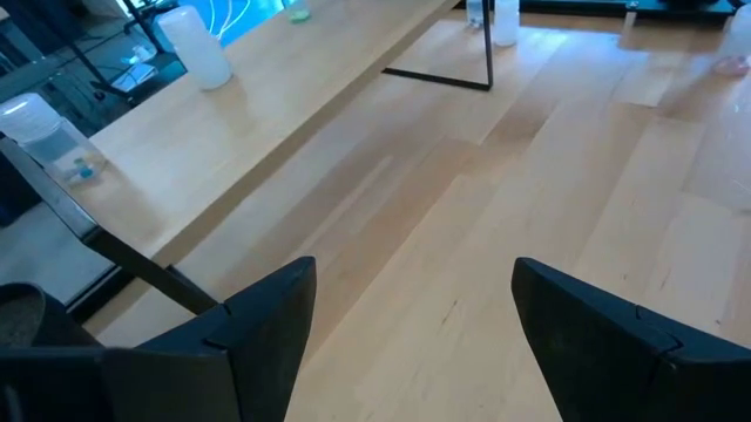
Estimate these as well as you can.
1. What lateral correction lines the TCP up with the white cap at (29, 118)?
With respect to the gripper tips, the lateral displacement of the white cap at (29, 118) is 24.7 cm left.
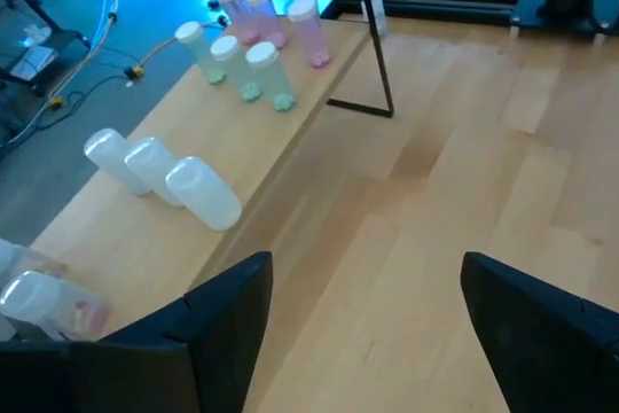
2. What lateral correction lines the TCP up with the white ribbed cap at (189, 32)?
With respect to the gripper tips, the lateral displacement of the white ribbed cap at (189, 32) is 15.4 cm left.
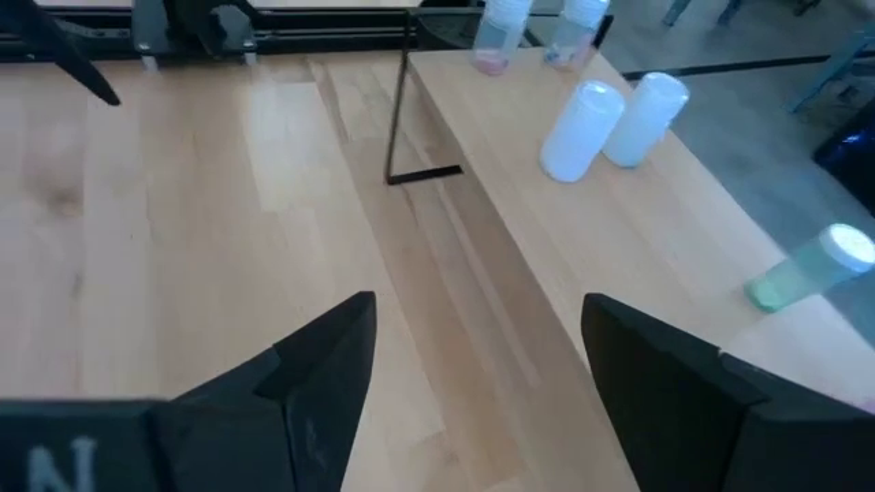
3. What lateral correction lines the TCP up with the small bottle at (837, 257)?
With respect to the gripper tips, the lateral displacement of the small bottle at (837, 257) is 20.3 cm right.
